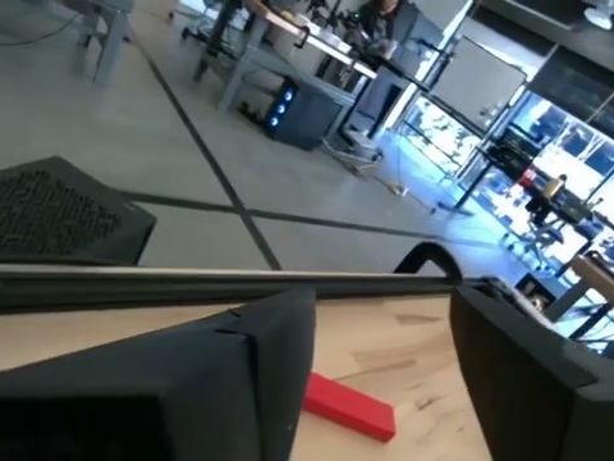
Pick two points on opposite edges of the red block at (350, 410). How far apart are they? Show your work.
Actual size ≈ 3.0 cm
Opposite edges: (344, 426), (358, 391)
Apparent size = √((358 − 344)² + (426 − 391)²) = 38 px
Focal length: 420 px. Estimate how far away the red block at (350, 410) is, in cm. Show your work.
Distance from the camera = focal length × actual size ÷ apparent size = 420 × 3.0 ÷ 38 = 33.2 cm
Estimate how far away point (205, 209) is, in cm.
213.5
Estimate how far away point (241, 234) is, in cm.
212.1
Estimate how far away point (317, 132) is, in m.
3.719
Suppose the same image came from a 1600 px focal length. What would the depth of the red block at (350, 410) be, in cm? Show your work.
Distance from the camera = focal length × actual size ÷ apparent size = 1600 × 3.0 ÷ 38 = 126.3 cm
